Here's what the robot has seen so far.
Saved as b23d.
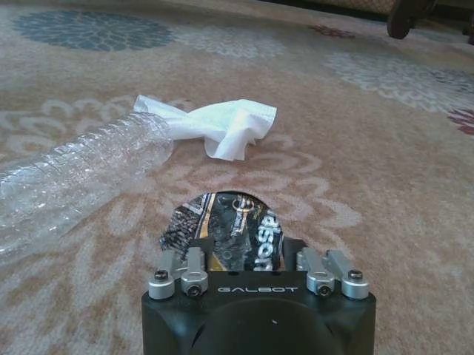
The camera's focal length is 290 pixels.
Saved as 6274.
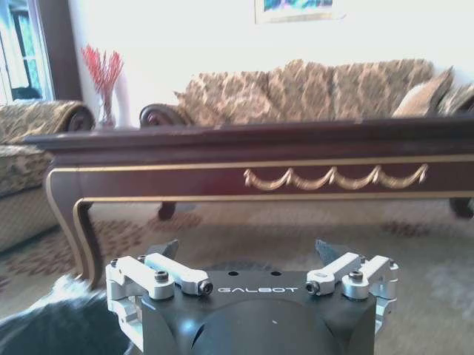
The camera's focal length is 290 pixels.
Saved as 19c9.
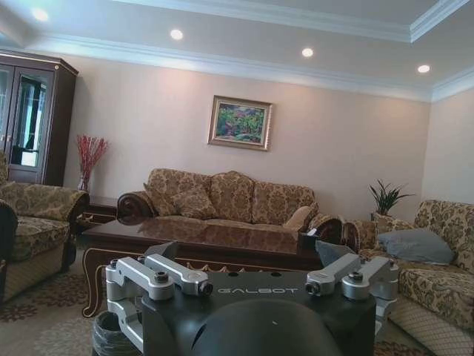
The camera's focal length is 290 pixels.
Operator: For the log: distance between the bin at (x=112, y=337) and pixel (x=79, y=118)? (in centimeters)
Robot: 335.2
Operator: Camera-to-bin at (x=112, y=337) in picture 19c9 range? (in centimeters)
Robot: 110.8
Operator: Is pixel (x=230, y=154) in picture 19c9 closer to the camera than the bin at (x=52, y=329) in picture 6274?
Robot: No
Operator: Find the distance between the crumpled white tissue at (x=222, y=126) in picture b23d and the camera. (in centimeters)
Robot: 34.5
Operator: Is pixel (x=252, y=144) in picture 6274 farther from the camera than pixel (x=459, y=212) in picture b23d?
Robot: Yes
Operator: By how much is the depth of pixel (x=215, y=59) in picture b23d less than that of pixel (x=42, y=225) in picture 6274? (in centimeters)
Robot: 70.8
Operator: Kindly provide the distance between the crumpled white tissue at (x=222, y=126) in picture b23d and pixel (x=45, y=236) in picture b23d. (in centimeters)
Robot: 20.9
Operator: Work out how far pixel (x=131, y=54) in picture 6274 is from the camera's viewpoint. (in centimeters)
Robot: 282.9
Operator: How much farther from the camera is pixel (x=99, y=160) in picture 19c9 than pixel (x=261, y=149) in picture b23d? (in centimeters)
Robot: 337.0
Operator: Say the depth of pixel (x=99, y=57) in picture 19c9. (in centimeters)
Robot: 375.1
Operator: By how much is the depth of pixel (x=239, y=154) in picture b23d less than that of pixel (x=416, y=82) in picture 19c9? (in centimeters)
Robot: 349.2
